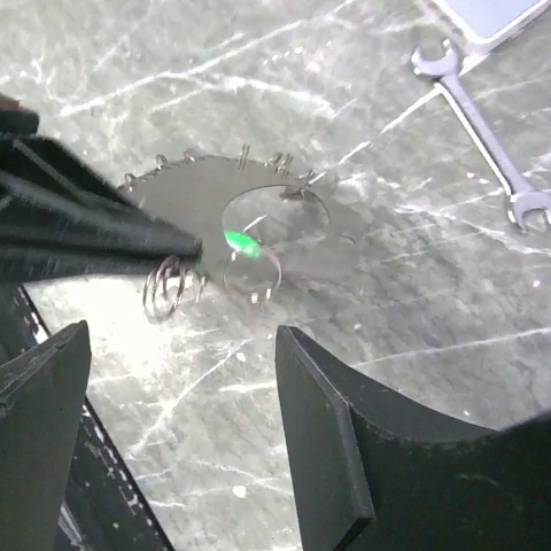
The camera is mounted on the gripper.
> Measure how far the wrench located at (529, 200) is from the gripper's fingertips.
Close to 336 mm.
